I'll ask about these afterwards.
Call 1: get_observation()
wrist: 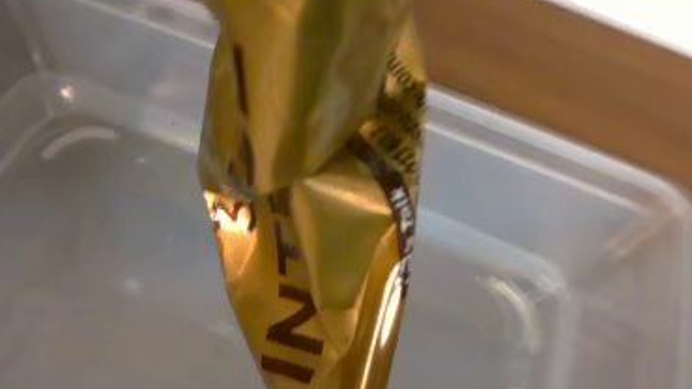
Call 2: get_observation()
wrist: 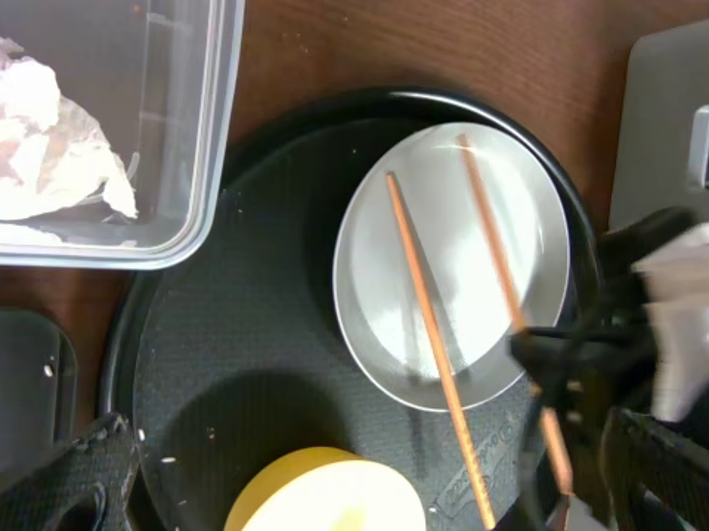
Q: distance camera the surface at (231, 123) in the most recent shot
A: ~267 mm
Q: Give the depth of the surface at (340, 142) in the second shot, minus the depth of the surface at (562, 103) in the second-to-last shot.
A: -129 mm
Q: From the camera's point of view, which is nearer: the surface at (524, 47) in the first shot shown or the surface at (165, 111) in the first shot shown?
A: the surface at (165, 111) in the first shot shown
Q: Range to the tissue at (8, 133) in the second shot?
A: ~172 mm
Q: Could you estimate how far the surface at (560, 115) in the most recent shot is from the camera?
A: ~373 mm
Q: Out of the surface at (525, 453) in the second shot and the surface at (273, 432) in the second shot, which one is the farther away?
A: the surface at (525, 453) in the second shot
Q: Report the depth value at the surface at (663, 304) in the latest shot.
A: ~186 mm
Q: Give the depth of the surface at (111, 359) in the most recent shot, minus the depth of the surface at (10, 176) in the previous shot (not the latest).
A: -106 mm
